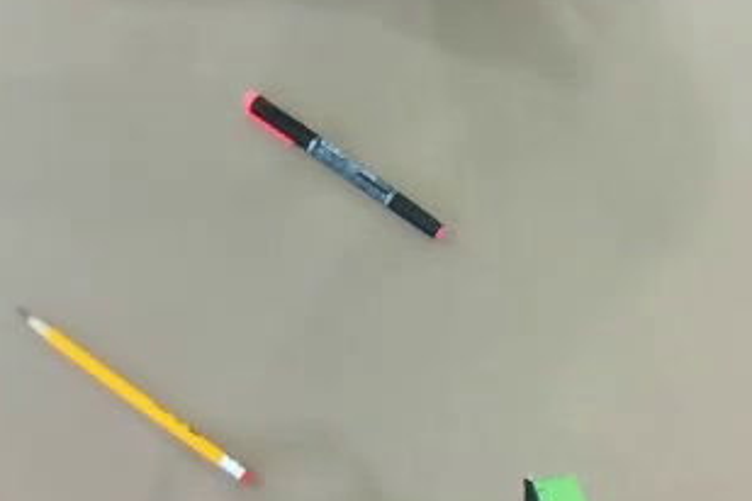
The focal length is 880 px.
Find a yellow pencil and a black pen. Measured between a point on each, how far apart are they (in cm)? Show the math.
Yellow pencil: pixel (203, 446), depth: about 45.7 cm
Black pen: pixel (256, 105), depth: about 49.4 cm
Offset across the image: about 18.8 cm
Depth offset = 49.4 - 45.7 = 3.7 cm
Distance = sqrt(offset across the image^2 + depth offset^2) = sqrt(18.8^2 + 3.7^2) = 19.2 cm
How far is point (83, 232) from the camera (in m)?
0.49
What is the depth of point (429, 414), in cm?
45.9
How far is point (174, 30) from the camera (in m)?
0.52
